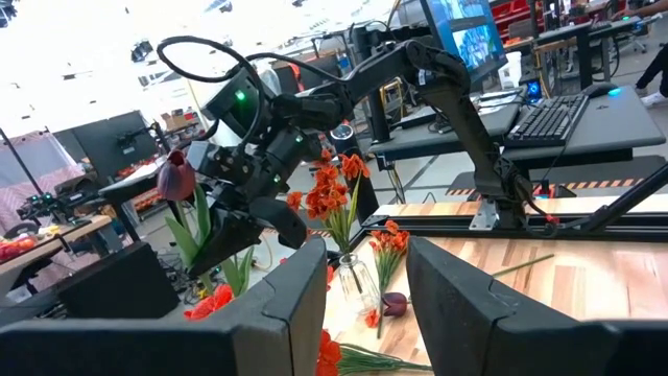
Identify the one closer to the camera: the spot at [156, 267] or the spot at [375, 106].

The spot at [375, 106]

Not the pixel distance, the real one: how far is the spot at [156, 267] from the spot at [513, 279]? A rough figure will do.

2.7 m

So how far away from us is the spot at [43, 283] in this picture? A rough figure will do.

2.5 m

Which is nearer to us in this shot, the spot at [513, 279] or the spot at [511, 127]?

The spot at [513, 279]

